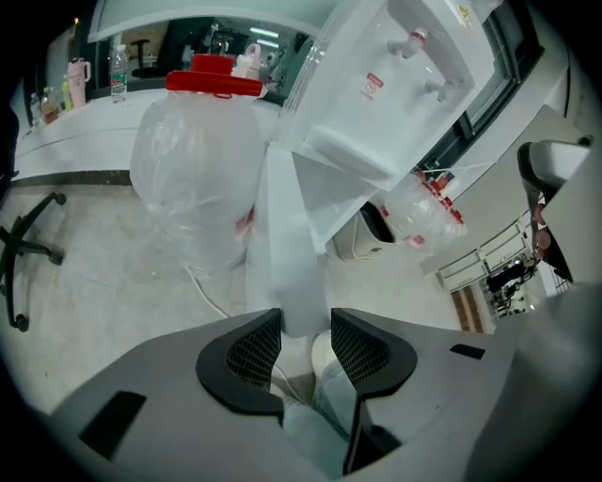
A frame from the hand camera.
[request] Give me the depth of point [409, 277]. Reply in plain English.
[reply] Point [409, 277] sits about 891 mm away.
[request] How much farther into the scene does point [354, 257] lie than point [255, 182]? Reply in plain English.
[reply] Around 364 mm deeper.
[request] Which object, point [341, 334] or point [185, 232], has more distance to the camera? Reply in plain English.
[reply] That would be point [185, 232].
